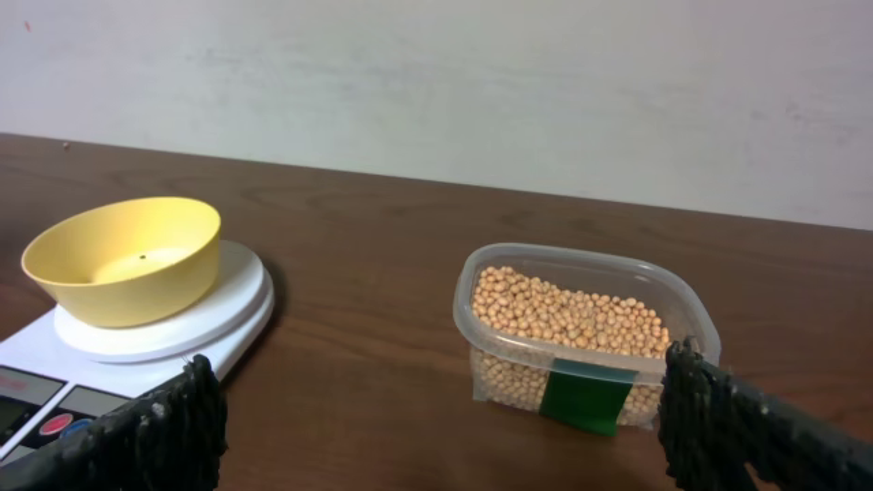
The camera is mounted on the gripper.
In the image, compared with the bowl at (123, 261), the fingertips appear lower.
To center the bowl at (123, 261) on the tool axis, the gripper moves 23.7 centimetres left and 8.0 centimetres down.
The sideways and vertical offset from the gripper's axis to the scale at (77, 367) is 22.7 centimetres left and 11.6 centimetres down.
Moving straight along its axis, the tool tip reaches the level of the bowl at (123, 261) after 22.5 centimetres.
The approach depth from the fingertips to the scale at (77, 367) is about 14.7 centimetres.
